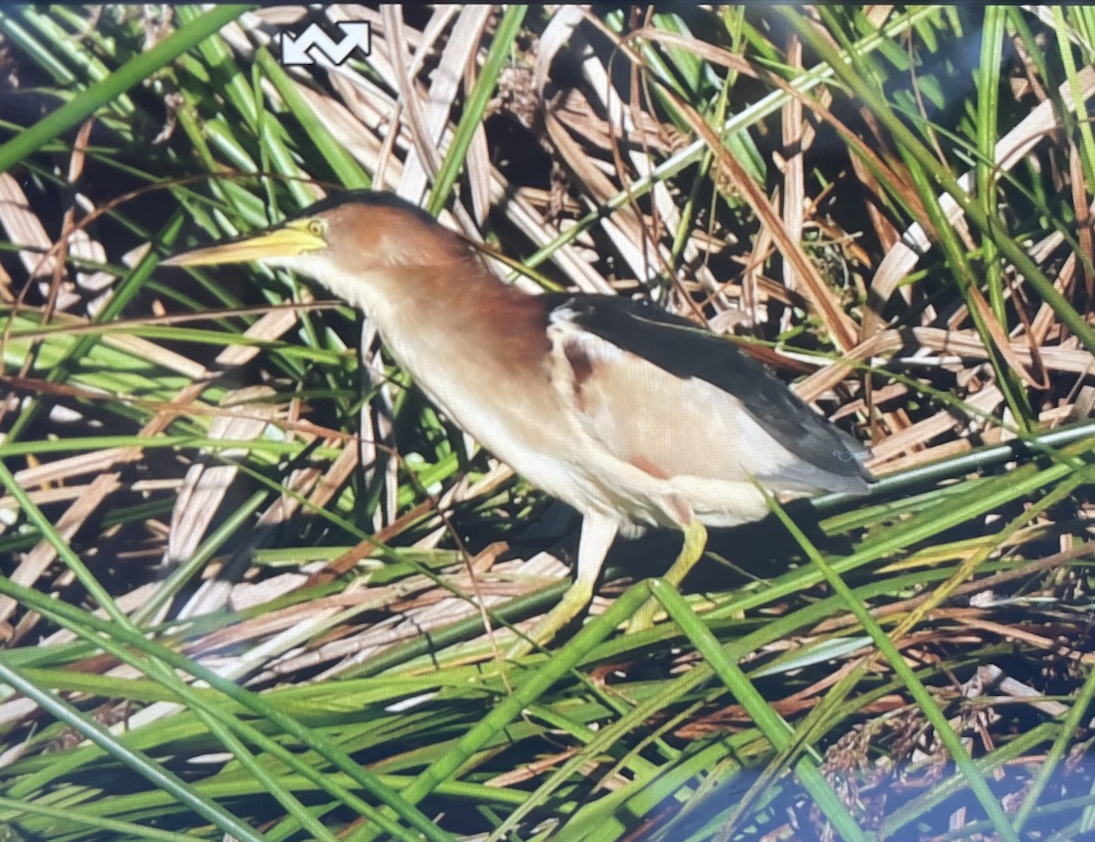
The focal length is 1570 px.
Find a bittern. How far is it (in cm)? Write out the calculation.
Location: (568, 383)
Edges: (190, 252), (863, 487)
Apparent size = sqrt((863 - 190)^2 + (487 - 252)^2) = 713 px
Real size ≈ 25.5 cm
Distance = focal length * real size / apparent size = 1570 * 25.5 / 713 = 56.2 cm
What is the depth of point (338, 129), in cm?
57.8
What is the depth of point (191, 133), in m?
0.564
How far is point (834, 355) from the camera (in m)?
0.565
